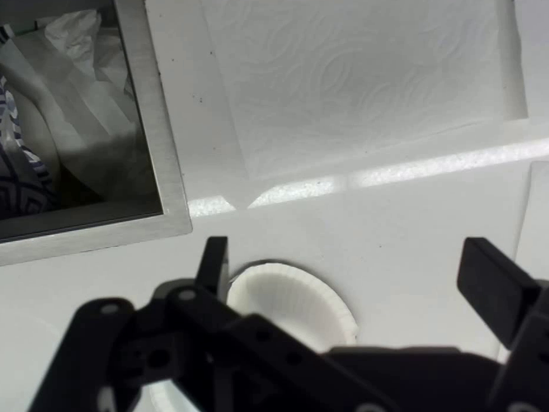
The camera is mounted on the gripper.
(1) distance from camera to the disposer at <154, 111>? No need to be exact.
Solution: 28 centimeters.
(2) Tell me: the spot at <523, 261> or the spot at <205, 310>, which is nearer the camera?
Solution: The spot at <205, 310>.
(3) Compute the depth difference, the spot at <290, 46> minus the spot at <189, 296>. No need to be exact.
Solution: 16 centimeters.
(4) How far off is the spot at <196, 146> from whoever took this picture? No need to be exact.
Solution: 29 centimeters.
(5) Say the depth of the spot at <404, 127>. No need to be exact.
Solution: 29 centimeters.
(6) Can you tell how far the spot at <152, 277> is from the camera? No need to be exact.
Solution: 31 centimeters.
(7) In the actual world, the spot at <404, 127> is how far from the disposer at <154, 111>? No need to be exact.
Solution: 17 centimeters.
